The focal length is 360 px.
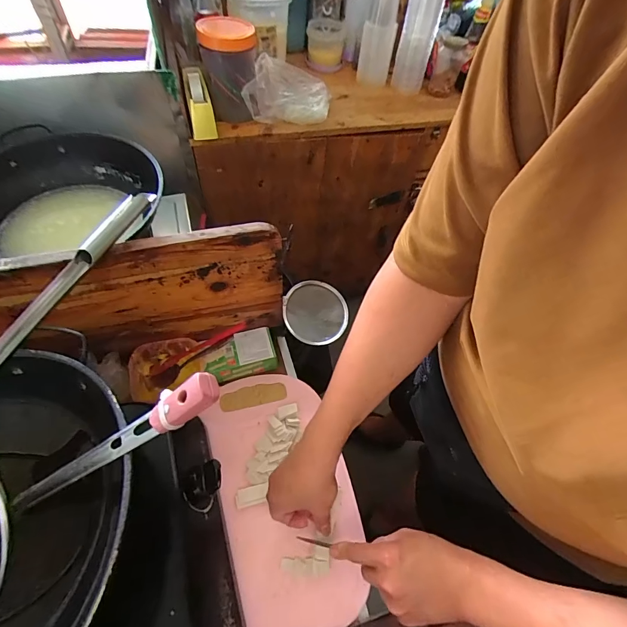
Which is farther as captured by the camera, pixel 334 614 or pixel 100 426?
pixel 334 614

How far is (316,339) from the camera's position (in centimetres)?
59.6

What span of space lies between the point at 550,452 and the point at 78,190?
0.786 meters

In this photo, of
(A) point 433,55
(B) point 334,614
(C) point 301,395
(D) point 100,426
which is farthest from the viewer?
(A) point 433,55

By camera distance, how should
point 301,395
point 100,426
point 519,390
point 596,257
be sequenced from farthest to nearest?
point 301,395
point 100,426
point 519,390
point 596,257

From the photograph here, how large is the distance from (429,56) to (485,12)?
22.0cm

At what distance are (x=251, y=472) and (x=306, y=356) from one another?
30.7cm

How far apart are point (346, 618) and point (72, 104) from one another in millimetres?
931

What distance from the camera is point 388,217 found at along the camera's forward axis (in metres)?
1.172

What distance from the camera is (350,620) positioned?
1.414 feet

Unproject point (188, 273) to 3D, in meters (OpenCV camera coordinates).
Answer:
(-0.155, -0.049, 0.448)

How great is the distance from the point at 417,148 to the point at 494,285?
0.907 m

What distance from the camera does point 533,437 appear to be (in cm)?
25.2

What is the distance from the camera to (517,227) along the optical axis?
0.216 meters

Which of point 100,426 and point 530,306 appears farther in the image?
point 100,426

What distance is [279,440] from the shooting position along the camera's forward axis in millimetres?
528

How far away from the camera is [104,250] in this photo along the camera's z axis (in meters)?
0.384

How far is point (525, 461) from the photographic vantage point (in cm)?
26.8

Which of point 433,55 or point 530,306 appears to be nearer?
point 530,306

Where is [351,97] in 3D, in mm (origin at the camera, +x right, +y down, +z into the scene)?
(107, -612, 1017)

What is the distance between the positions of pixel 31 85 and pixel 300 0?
0.760 m

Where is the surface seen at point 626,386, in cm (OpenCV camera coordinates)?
(17.0, 3.9, 19.5)

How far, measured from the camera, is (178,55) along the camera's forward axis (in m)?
0.918
